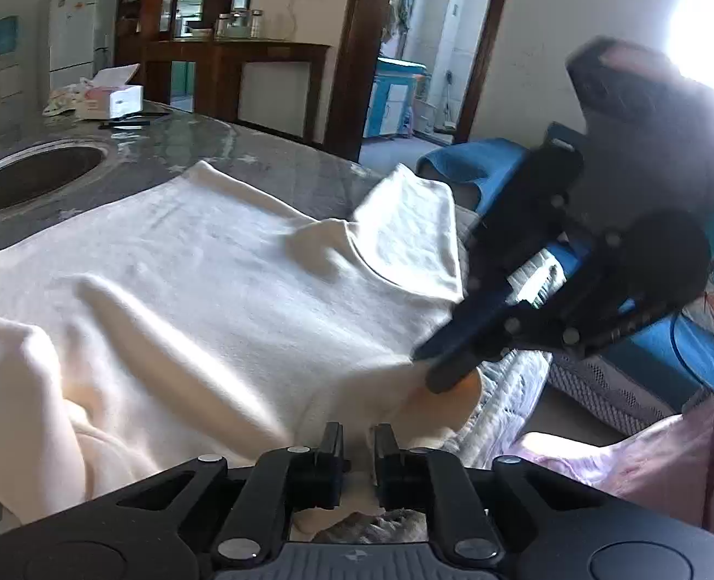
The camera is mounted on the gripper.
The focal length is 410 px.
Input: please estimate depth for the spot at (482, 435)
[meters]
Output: Approx. 0.194 m
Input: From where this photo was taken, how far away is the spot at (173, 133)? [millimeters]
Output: Approx. 554 mm
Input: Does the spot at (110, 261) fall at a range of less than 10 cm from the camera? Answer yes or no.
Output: No
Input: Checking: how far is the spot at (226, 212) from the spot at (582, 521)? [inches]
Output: Approx. 13.4 in
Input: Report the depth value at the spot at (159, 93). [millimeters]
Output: Approx. 3421 mm
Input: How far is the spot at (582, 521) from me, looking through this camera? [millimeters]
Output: Approx. 57 mm
